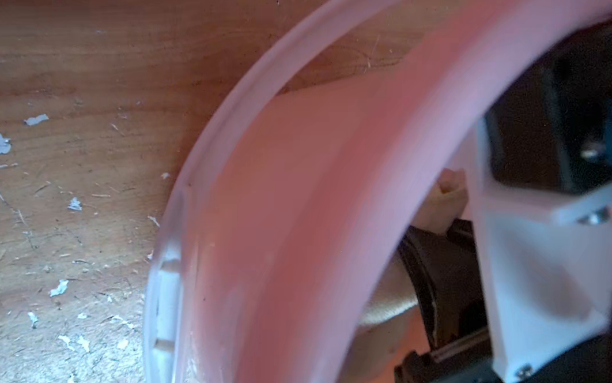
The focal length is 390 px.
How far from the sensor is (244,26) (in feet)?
0.788

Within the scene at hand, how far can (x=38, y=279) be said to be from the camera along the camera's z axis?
18.9 centimetres

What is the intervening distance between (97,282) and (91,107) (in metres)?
0.091

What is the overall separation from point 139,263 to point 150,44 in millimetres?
116

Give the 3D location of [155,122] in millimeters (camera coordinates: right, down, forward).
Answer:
(-86, -36, 216)

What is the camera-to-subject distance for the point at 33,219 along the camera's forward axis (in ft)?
0.609

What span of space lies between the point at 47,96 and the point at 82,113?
0.017m

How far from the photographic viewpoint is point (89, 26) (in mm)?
192

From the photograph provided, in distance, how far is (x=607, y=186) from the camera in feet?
0.357

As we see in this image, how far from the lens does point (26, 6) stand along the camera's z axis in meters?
0.176

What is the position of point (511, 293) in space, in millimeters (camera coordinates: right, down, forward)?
(65, 31, 131)

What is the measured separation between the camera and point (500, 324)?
0.132 metres

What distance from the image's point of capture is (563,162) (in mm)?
104

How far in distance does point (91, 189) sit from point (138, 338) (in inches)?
3.57

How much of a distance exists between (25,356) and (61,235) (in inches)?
2.63

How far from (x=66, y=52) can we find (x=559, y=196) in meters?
0.212

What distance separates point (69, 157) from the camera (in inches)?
7.59

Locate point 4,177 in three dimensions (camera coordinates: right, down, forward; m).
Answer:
(-0.149, -0.007, 0.177)
